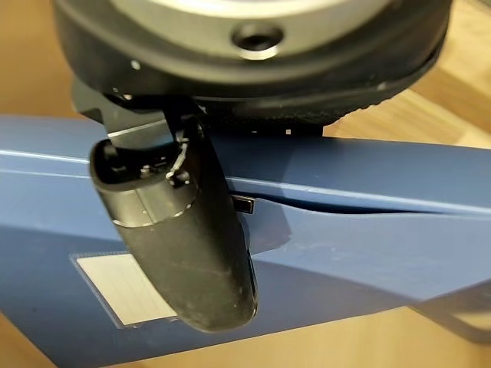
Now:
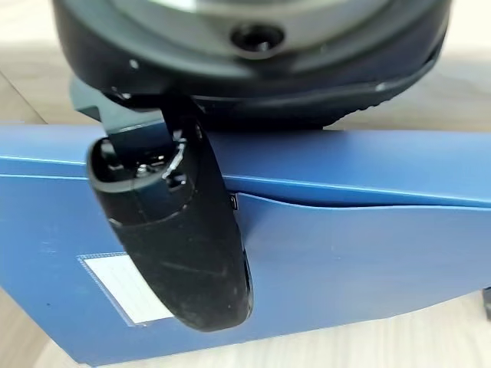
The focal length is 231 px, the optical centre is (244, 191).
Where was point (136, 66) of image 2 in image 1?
on the gripper
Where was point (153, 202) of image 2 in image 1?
on the gripper
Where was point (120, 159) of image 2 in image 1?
on the gripper
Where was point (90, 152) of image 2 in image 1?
on the gripper
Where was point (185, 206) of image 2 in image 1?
on the gripper
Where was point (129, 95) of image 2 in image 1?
on the gripper
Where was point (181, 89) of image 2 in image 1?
on the gripper
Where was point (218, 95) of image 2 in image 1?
on the gripper
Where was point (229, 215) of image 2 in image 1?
on the gripper
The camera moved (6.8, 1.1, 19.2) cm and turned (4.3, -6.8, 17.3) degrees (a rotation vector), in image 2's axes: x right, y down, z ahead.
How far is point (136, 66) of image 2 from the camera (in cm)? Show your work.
In image 1: it moves with the camera, so can't triangulate
Estimated depth ≈ 4.6 cm
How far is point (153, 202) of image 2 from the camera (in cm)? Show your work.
In image 1: it moves with the camera, so can't triangulate
Estimated depth ≈ 5.5 cm
